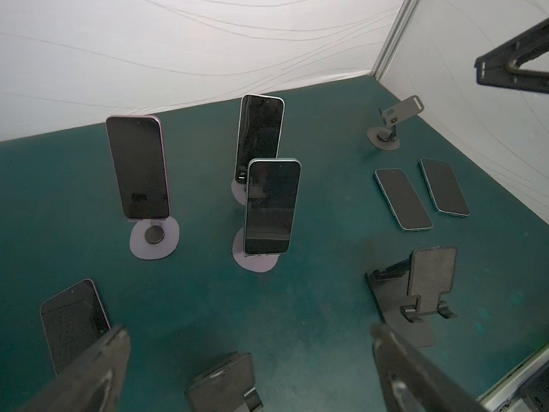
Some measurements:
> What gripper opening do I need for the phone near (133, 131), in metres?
0.07 meters
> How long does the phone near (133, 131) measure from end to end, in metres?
0.14 meters
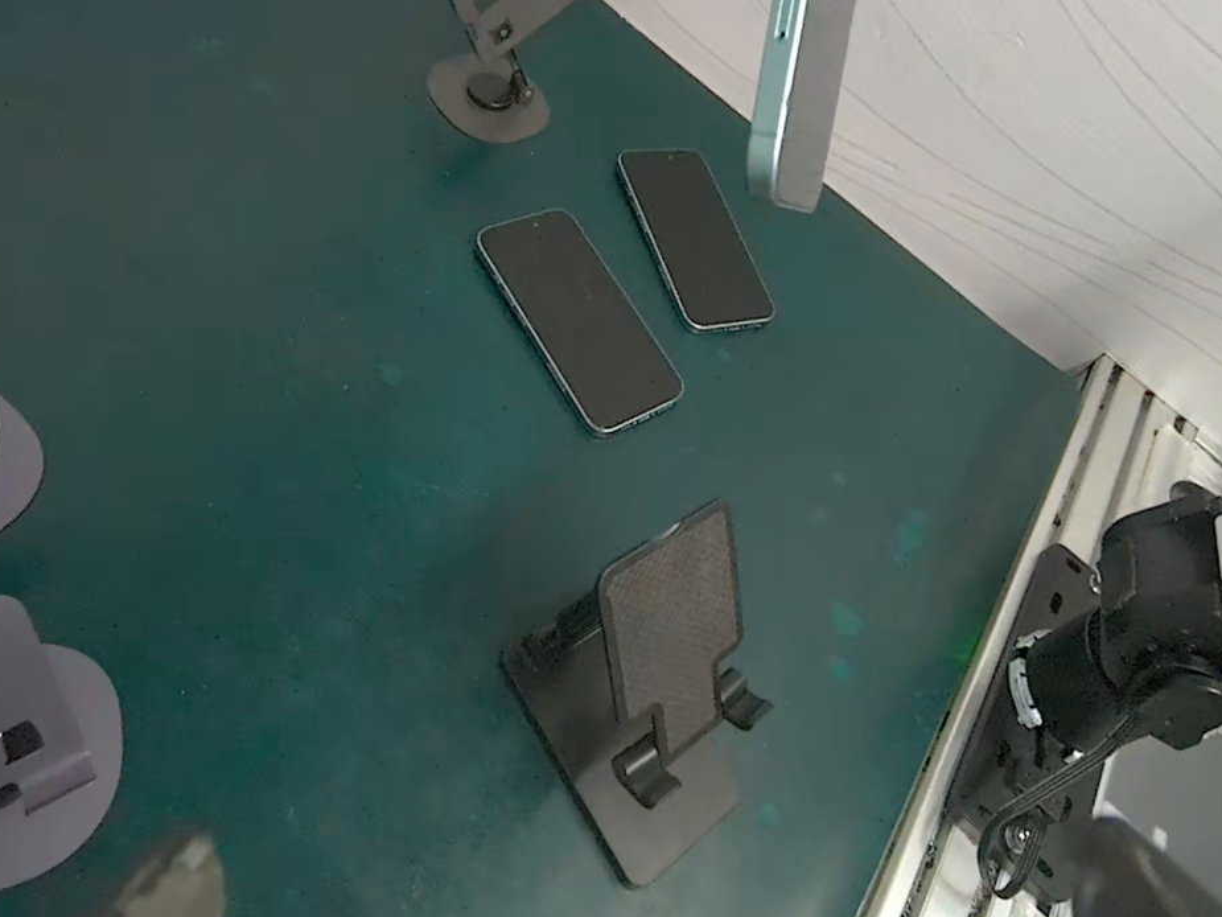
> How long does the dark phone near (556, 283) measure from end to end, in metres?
0.14 meters
